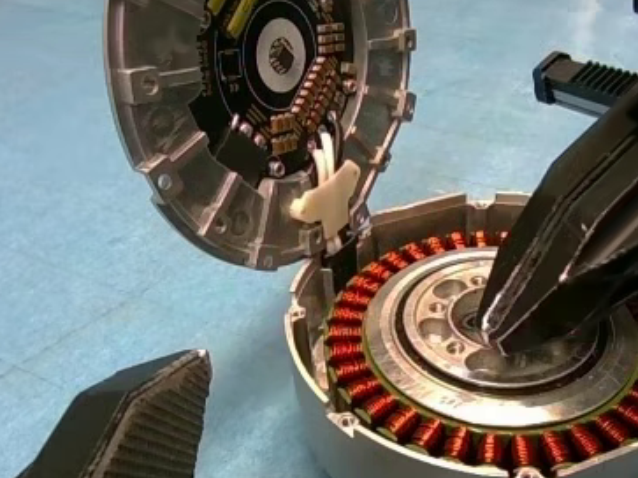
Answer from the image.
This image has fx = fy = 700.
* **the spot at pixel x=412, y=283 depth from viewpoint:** 16.3 cm.
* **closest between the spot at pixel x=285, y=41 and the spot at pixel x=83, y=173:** The spot at pixel x=285, y=41.
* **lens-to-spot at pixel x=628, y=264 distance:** 12.8 cm.
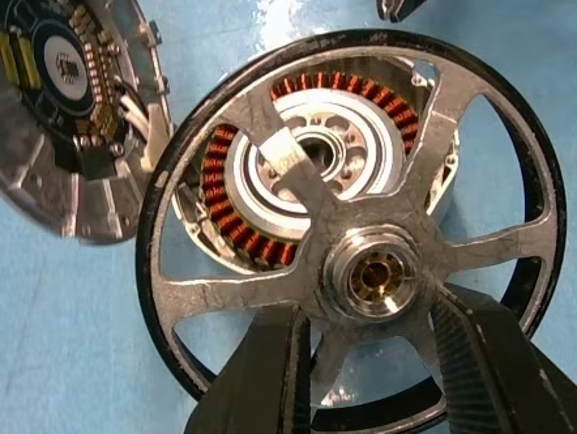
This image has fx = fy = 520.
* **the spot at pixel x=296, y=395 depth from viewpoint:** 7.0 cm.
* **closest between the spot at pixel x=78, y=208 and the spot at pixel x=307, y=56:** The spot at pixel x=307, y=56.
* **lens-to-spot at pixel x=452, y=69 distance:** 9.0 cm.
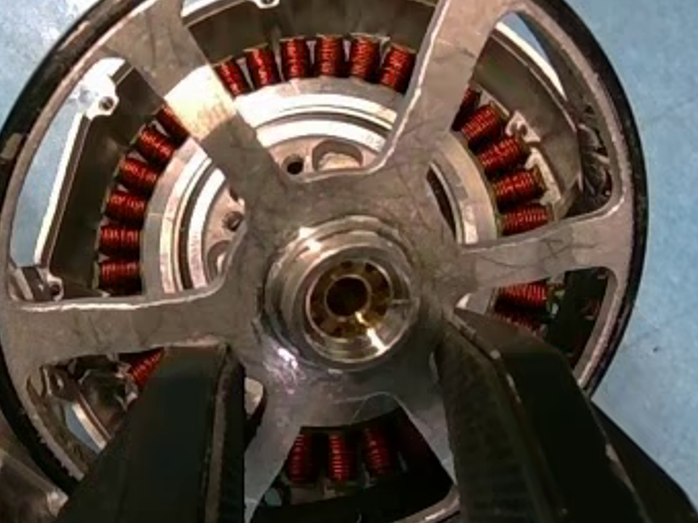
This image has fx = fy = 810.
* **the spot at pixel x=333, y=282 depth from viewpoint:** 9.6 cm.
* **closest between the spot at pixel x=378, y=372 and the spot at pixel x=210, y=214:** The spot at pixel x=378, y=372.
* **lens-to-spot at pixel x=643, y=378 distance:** 15.8 cm.
